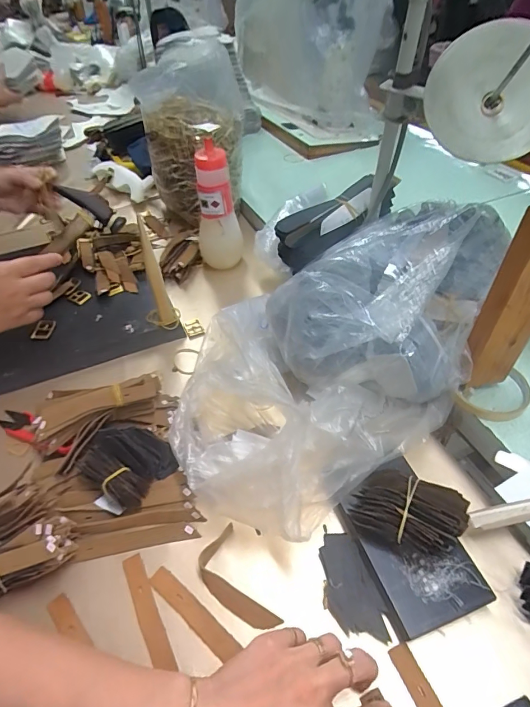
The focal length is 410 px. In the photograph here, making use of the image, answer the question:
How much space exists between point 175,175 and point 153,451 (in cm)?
47.4

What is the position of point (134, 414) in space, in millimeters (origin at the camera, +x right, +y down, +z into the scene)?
(-147, 69, 465)

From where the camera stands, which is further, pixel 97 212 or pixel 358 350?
pixel 97 212

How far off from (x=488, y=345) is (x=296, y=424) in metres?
0.205

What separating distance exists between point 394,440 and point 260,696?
23.4 centimetres

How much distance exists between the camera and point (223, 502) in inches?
14.55

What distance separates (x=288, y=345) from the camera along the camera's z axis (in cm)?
44.7

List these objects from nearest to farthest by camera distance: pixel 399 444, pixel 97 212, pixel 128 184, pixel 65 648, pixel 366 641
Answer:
pixel 65 648 < pixel 366 641 < pixel 399 444 < pixel 97 212 < pixel 128 184

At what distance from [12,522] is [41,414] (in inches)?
4.45

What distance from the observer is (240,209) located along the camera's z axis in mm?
754

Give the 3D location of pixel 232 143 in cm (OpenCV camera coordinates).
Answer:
(-5.0, -32.9, 64.6)

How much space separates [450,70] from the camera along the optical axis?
0.371 m

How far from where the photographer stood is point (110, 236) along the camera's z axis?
0.669 m

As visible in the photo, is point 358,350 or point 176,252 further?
point 176,252

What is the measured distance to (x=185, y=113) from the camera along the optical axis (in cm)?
63.7

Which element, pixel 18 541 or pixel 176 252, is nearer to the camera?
pixel 18 541

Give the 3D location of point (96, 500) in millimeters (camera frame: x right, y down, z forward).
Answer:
(-163, 142, 398)

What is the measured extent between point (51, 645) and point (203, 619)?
0.116 meters

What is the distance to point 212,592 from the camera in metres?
0.350

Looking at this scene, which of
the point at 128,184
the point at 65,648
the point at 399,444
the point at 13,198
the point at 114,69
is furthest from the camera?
the point at 114,69

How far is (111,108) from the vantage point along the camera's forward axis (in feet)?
3.621

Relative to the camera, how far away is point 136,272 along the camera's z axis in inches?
24.38

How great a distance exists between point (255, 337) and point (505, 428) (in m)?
0.291
